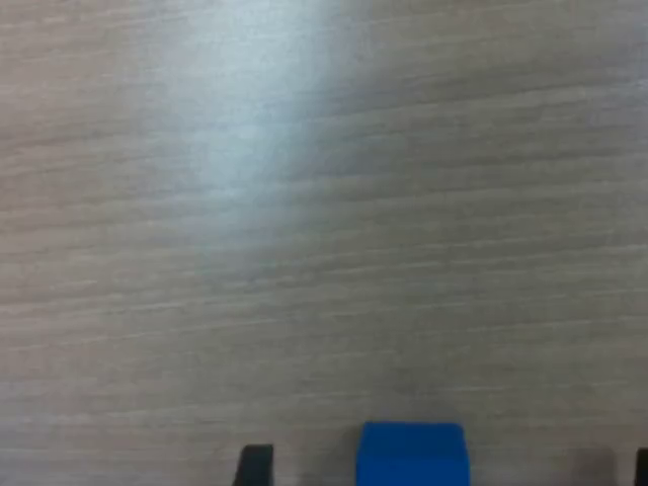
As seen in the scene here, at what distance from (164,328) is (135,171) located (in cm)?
4.6

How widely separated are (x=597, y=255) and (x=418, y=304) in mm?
47

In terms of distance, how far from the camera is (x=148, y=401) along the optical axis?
0.18 meters

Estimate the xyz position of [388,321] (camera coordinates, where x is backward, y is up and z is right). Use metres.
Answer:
(-0.167, -0.021, 0.018)

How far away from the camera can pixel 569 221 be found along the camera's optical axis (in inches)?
6.33

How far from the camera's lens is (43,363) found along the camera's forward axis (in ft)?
0.60

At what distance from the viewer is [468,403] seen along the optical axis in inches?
6.47

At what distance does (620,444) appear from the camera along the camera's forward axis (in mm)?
159

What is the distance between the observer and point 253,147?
17.3 centimetres

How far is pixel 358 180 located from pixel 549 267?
0.179ft

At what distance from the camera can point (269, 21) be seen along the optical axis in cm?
17.2

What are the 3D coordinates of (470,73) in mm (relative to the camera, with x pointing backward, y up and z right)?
(-165, 45, 39)

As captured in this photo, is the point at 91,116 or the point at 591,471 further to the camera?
the point at 91,116

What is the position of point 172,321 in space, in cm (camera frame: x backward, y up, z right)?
(-17.6, -2.2, -4.3)

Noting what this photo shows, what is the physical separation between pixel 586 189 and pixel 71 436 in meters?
0.16

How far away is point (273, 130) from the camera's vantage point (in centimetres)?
17.2

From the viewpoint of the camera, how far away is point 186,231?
17.6cm

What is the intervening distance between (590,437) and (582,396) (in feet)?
0.04

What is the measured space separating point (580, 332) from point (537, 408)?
23mm
